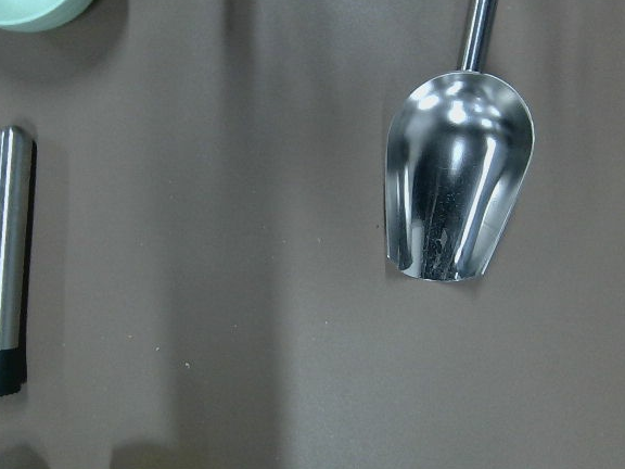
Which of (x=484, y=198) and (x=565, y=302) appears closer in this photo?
(x=484, y=198)

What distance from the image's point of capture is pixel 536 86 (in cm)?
37.4

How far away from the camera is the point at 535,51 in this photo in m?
0.374

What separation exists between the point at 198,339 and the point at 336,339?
0.108 meters

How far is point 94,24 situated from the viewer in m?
0.395

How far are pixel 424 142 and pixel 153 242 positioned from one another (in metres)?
0.218

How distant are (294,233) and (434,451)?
0.193 m

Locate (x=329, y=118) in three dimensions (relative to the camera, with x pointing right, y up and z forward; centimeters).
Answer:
(1.3, 8.8, 38.3)

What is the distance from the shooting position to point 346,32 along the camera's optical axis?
383mm

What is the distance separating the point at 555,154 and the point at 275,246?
21.8 cm

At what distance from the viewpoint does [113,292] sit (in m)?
0.392

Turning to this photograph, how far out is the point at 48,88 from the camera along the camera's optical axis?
39.7 cm

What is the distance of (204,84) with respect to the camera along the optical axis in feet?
1.276

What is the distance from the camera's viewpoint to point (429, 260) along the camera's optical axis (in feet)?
1.189

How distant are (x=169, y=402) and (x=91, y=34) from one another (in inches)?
11.70

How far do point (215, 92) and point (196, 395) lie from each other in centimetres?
23.6

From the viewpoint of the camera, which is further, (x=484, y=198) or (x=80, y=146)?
(x=80, y=146)

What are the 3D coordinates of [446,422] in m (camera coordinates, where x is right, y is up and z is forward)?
(0.100, -0.140, 0.376)

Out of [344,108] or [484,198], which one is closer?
[484,198]

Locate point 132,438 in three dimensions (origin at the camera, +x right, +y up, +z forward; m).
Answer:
(-0.141, -0.160, 0.390)

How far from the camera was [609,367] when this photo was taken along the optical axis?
0.369 m
